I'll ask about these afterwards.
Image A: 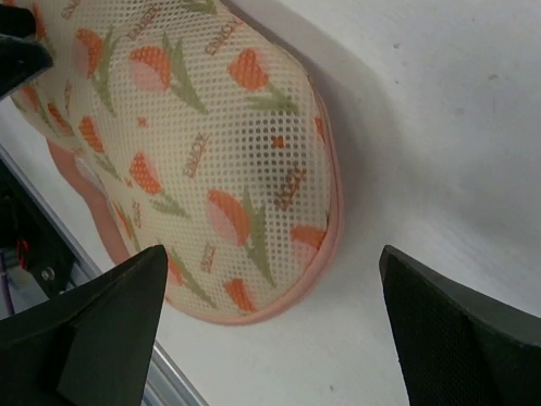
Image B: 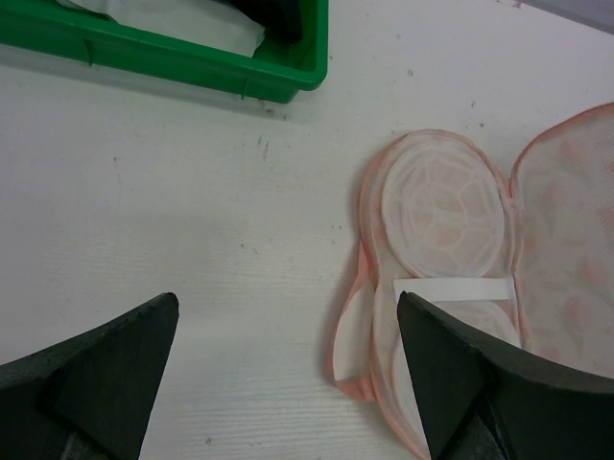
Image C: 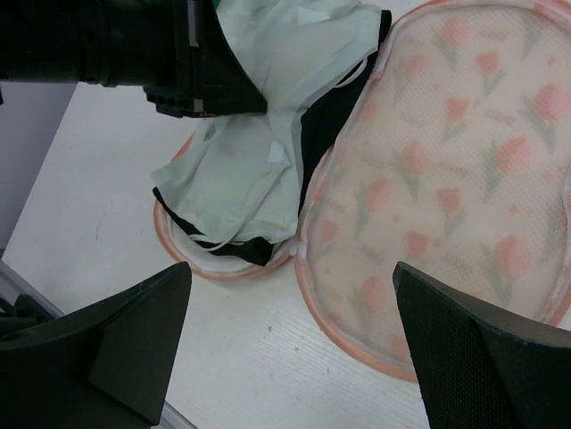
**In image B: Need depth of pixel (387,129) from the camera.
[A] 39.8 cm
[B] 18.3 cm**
A

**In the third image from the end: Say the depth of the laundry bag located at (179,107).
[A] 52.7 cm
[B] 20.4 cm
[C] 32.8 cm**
B

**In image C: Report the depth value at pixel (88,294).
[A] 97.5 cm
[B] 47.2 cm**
B

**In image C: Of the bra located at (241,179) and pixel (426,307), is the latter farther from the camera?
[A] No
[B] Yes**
A

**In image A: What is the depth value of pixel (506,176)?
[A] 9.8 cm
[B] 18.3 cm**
B

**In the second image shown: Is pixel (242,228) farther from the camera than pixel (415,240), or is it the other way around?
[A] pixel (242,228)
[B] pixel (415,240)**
B

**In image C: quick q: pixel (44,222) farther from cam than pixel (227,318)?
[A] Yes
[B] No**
A

